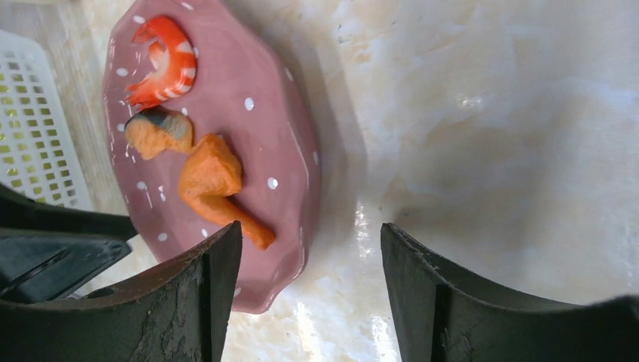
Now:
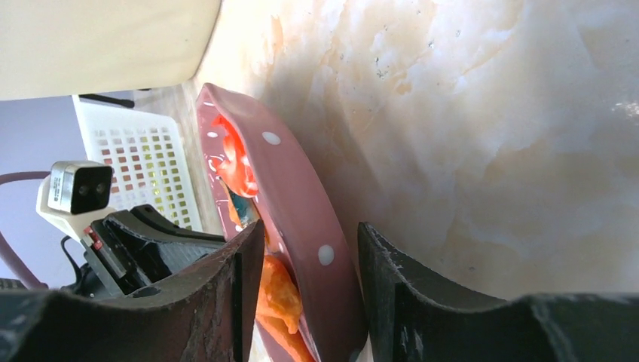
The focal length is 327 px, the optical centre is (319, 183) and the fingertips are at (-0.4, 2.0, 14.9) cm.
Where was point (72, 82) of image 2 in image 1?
out of view
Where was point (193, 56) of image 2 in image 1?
out of view
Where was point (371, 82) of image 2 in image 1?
[330, 47]
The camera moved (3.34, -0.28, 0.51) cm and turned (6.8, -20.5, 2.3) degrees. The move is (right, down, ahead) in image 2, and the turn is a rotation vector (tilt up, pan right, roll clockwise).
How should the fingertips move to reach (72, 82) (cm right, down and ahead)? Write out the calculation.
In image 1: out of view, so can't triangulate
Estimated depth ≈ 26.1 cm
Right of the camera ≈ -20.0 cm
Down from the camera ≈ -8.2 cm
From the fingertips = (right, down, depth) − fingertips = (-20.0, -8.2, 26.1) − (-0.4, 2.0, 14.9) = (-19.6, -10.2, 11.2) cm
Between the fingers? no
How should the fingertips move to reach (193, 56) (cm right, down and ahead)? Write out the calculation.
In image 1: out of view, so can't triangulate
Estimated depth ≈ 29.0 cm
Right of the camera = (x − centre x) × depth ÷ focal length = (193 − 319) × 29.0 ÷ 327 = -11.2 cm
Down from the camera = (y − centre y) × depth ÷ focal length = (56 − 183) × 29.0 ÷ 327 = -11.3 cm
From the fingertips = (right, down, depth) − fingertips = (-11.2, -11.3, 29.0) − (-0.4, 2.0, 14.9) = (-10.8, -13.3, 14.1) cm
Between the fingers? no
